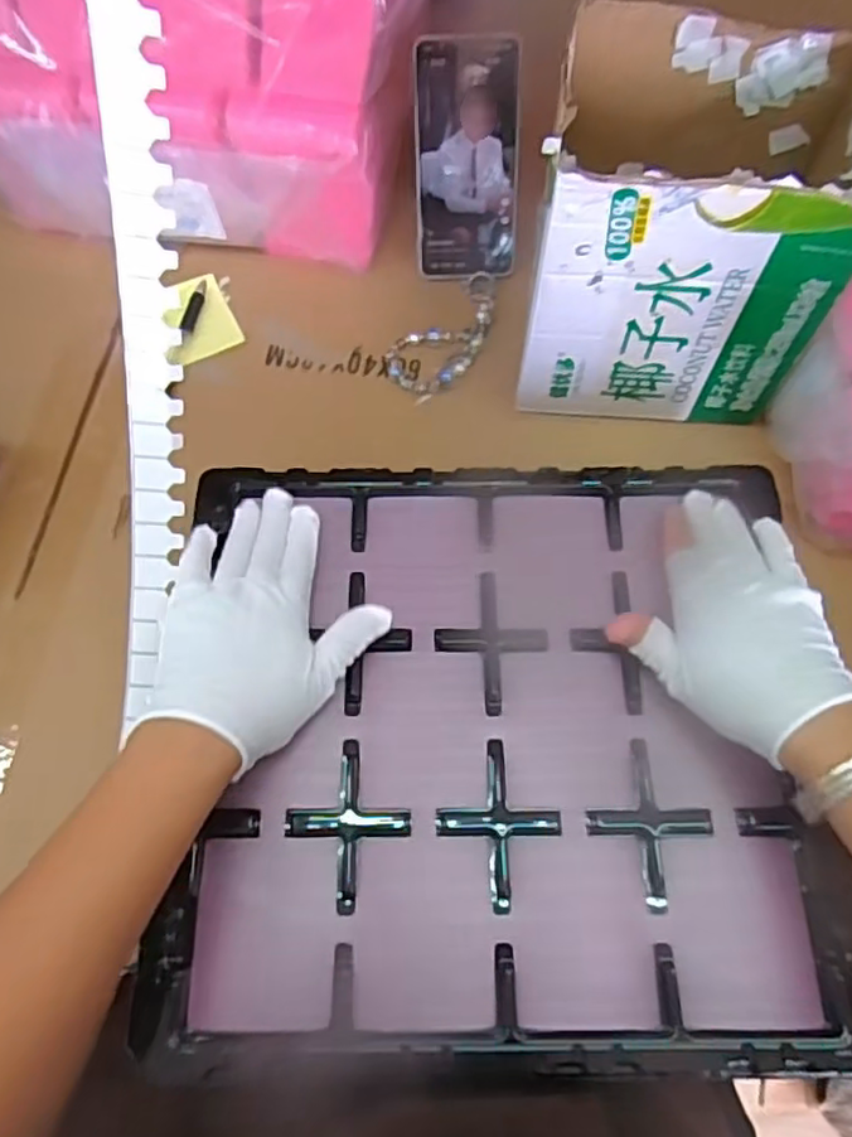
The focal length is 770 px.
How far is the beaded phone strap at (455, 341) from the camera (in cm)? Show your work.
Opposite edges: (387, 378), (497, 284)
True size across the line of sight ≈ 11.4 cm
Size in pixels = √((497 - 387)² + (378 - 284)²) = 145 px
Distance from the camera = focal length × true size / size in pixels = 770 × 11.4 / 145 = 60.5 cm
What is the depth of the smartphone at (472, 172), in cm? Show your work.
Opposite edges: (465, 35), (465, 278)
True size across the line of sight ≈ 18.6 cm
Size in pixels = 278 - 35 = 243 px
Distance from the camera = focal length × true size / size in pixels = 770 × 18.6 / 243 = 58.9 cm
